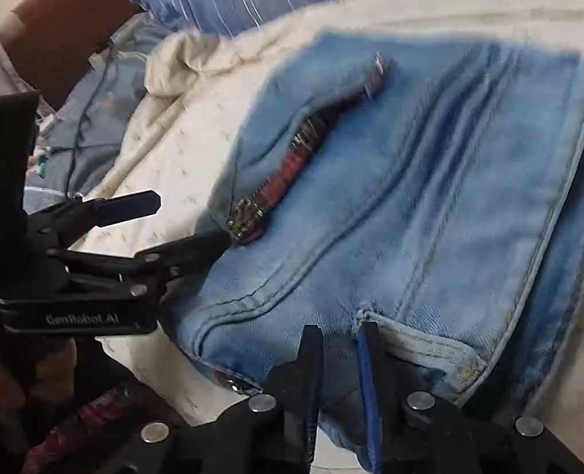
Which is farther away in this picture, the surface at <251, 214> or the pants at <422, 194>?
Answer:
the surface at <251, 214>
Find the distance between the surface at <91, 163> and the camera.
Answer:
49.1 cm
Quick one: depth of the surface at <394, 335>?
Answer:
10.6 cm
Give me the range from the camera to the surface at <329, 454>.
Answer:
14.2 cm
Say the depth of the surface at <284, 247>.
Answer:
15.3 cm
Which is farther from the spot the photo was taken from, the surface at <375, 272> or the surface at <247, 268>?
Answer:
the surface at <247, 268>
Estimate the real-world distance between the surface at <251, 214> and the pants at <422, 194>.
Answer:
8.3 cm
